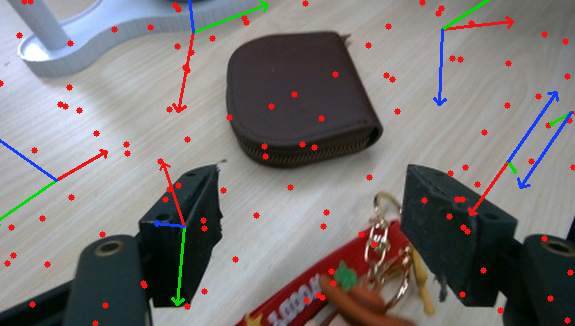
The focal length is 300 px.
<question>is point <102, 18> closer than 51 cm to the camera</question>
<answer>Yes</answer>
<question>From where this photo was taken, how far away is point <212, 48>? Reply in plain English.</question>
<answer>Approximately 25.7 cm.</answer>
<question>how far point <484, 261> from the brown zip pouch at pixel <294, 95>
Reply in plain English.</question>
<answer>approx 14.0 cm</answer>
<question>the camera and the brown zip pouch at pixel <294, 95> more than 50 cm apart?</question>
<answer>No</answer>
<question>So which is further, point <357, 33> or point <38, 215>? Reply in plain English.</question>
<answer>Farther: point <357, 33></answer>
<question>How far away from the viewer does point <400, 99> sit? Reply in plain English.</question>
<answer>Around 21.3 cm.</answer>
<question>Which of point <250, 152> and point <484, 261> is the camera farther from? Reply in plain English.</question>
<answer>That's point <250, 152>.</answer>
